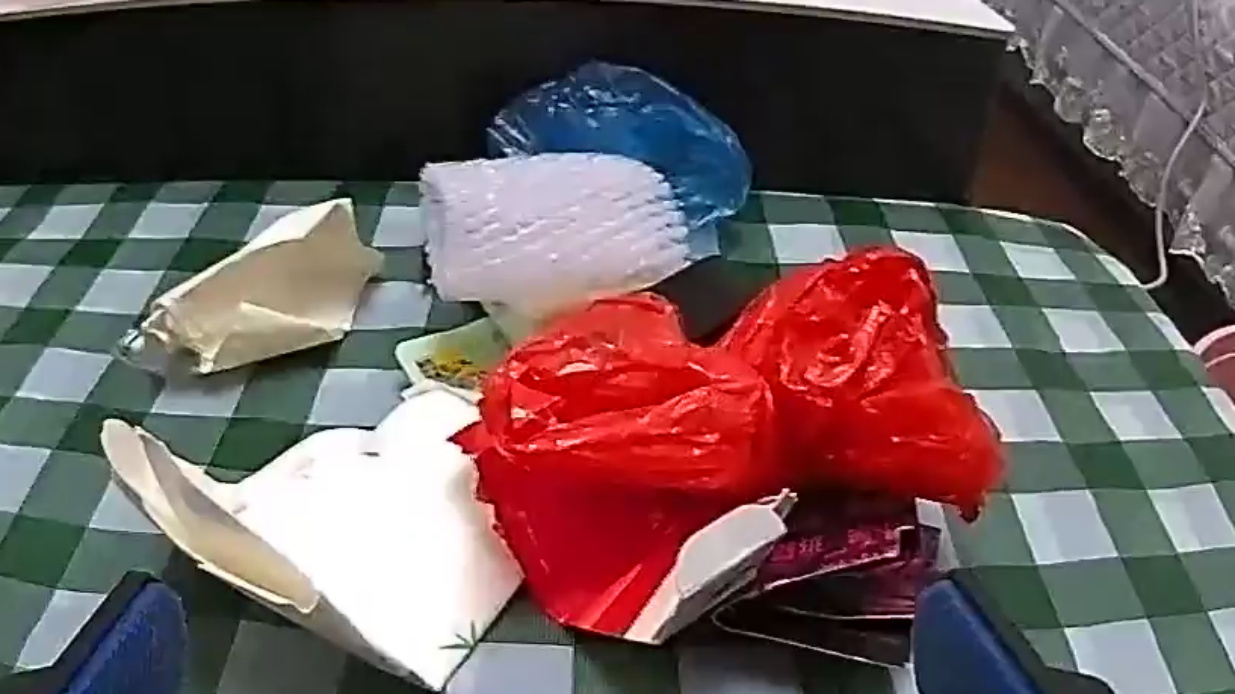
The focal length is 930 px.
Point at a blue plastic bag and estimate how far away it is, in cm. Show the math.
Location: (643, 132)
Opposite edges: (523, 91), (745, 202)
Span in pixels = sqrt((745 - 523)^2 + (202 - 91)^2) = 248 px
Real span ≈ 11.2 cm
Distance = focal length * real span / span in pixels = 930 * 11.2 / 248 = 42.0 cm
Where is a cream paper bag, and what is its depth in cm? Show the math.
Location: (266, 285)
Opposite edges: (161, 374), (366, 242)
Span in pixels = sqrt((366 - 161)^2 + (374 - 242)^2) = 244 px
Real span ≈ 9.4 cm
Distance = focal length * real span / span in pixels = 930 * 9.4 / 244 = 35.8 cm
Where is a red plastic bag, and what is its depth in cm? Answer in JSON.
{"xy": [702, 419], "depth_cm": 23.4}
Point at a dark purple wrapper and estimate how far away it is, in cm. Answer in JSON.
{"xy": [842, 554], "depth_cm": 23.3}
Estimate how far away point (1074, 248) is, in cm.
42.7
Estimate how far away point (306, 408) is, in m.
0.316
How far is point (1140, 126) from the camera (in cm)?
99.4
